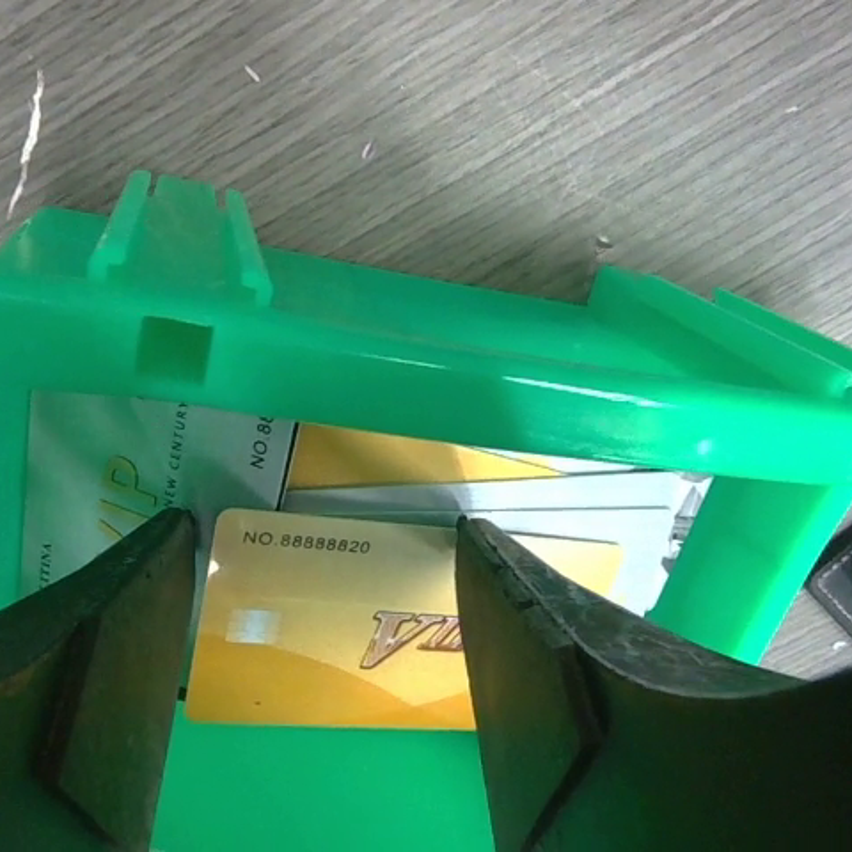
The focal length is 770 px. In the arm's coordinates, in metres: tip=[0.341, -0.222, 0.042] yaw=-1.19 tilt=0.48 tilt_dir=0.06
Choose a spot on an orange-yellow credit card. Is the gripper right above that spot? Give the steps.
Orange-yellow credit card: pixel (327, 643)
Spot straight below the gripper: (322, 522)
Gap right in the image ~ 0.001 m
Gap up in the image ~ -0.030 m
Image right, in the arm's axes = (cos(yaw), sin(yaw)) = (cos(-1.19), sin(-1.19)) = (0.372, -0.928)
Image up, in the arm's axes = (-sin(yaw), cos(yaw)) = (0.928, 0.372)
Move = gap right * image right + gap up * image up = 0.001 * (0.372, -0.928) + (-0.030) * (0.928, 0.372) = (-0.027, -0.012) m
Target = tip + move = (0.341, -0.222) + (-0.027, -0.012) = (0.314, -0.234) m
Distance to move = sqrt((-0.027)**2 + (-0.012)**2) = 0.030 m
Lined up (within 0.02 m)? 0.030 >= 0.02, so no
